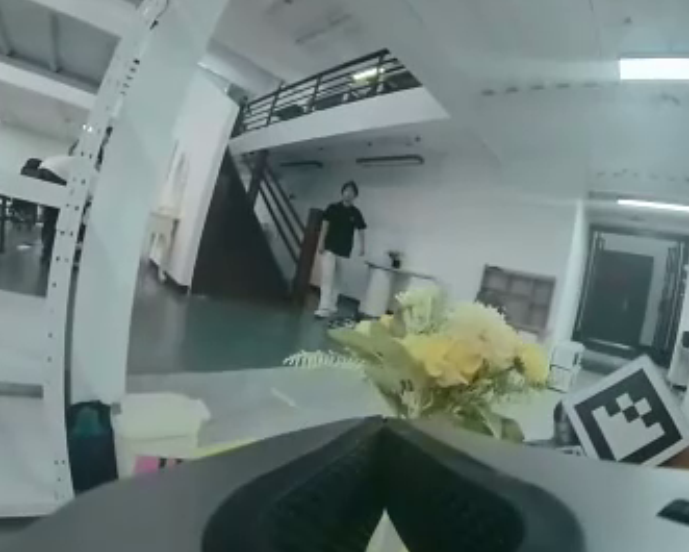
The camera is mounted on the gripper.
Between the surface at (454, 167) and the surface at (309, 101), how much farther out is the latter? 1.07 meters
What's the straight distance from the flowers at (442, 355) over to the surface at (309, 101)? 5.90 meters
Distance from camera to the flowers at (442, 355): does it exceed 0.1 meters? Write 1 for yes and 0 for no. 1
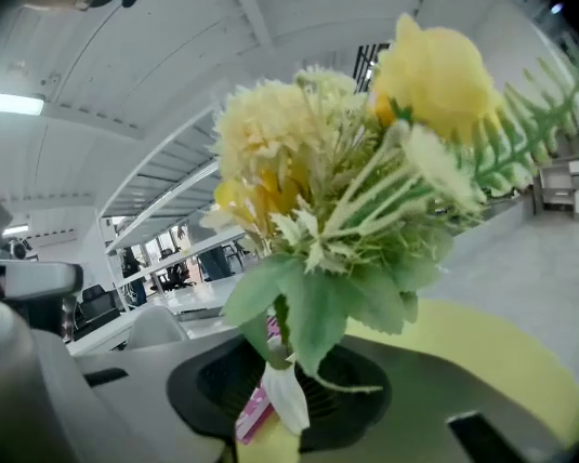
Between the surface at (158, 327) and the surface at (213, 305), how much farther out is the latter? 0.42 meters
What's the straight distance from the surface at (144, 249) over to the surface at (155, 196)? 0.80 meters
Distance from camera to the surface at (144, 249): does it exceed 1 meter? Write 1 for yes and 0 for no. 1
